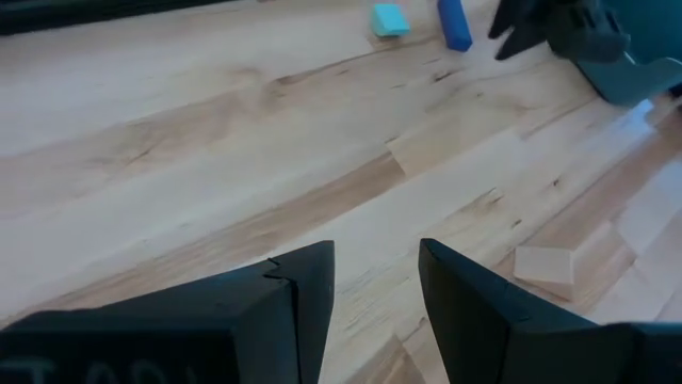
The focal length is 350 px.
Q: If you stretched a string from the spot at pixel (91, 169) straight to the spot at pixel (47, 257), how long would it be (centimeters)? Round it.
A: approx. 6 centimeters
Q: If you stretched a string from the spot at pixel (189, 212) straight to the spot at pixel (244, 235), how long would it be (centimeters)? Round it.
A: approx. 4 centimeters
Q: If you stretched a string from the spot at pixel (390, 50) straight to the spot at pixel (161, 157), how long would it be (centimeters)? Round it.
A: approx. 24 centimeters
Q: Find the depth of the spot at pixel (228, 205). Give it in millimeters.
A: approx. 237 millimeters
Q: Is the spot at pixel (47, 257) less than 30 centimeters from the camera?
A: yep
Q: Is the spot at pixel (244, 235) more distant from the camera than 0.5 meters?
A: nope
